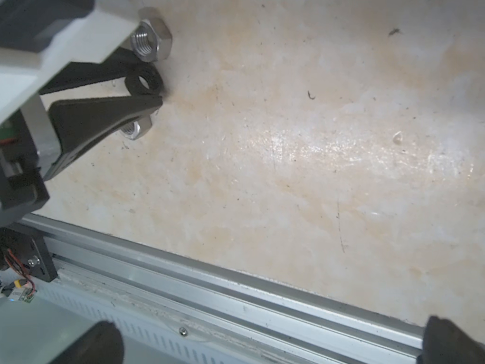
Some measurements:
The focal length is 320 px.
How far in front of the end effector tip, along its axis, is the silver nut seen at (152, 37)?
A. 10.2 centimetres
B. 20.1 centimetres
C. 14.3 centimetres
C. 14.3 centimetres

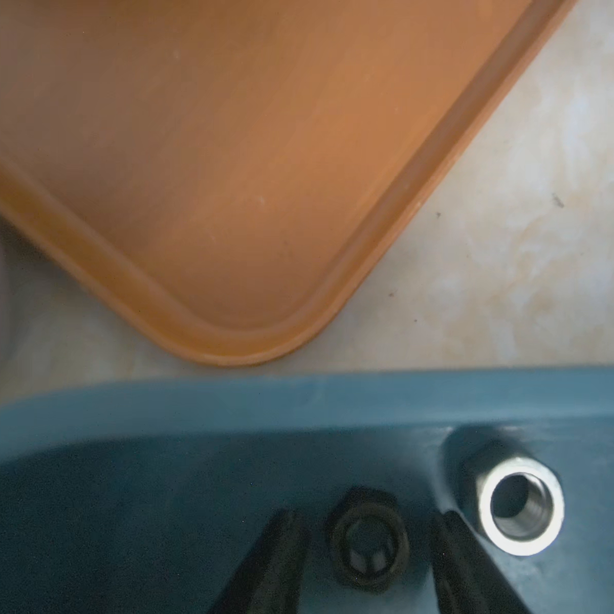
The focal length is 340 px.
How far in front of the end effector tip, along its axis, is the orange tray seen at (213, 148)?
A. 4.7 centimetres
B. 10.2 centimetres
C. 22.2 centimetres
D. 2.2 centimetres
A. 4.7 centimetres

